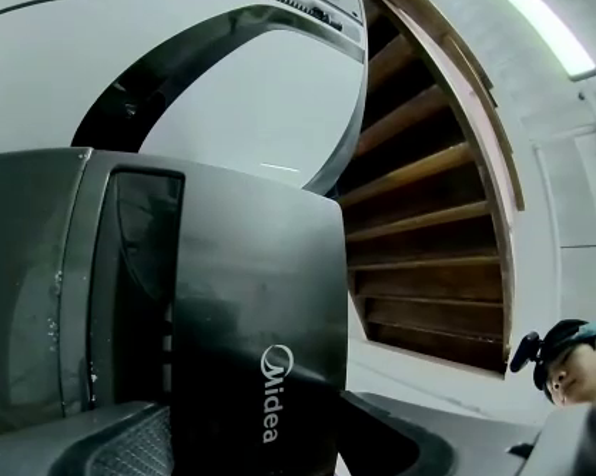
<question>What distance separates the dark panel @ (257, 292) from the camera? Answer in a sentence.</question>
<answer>Looking through the camera, the dark panel @ (257, 292) is about 85 mm away.</answer>
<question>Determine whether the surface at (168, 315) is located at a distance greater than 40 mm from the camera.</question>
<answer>yes</answer>
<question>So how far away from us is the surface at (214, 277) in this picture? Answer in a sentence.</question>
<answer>By my estimate, the surface at (214, 277) is 79 mm from the camera.</answer>
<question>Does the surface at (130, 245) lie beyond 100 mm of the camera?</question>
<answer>no</answer>
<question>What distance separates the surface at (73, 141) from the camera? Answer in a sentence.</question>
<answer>Measured from the camera, the surface at (73, 141) is 186 mm away.</answer>
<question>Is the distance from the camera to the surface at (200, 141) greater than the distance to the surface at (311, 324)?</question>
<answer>yes</answer>
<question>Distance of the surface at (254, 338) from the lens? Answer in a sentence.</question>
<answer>In this image, the depth of the surface at (254, 338) is roughly 77 mm.</answer>
